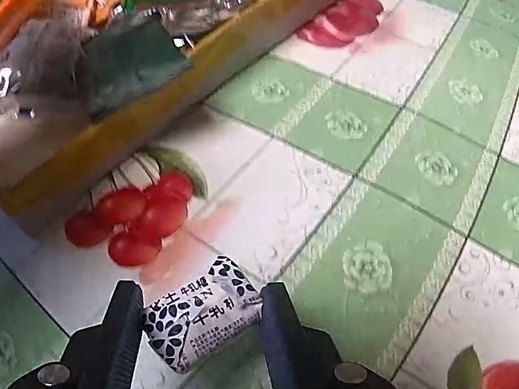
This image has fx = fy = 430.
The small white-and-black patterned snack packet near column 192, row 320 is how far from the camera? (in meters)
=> 0.119 m.
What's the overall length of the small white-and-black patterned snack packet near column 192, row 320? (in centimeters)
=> 3.6 cm.
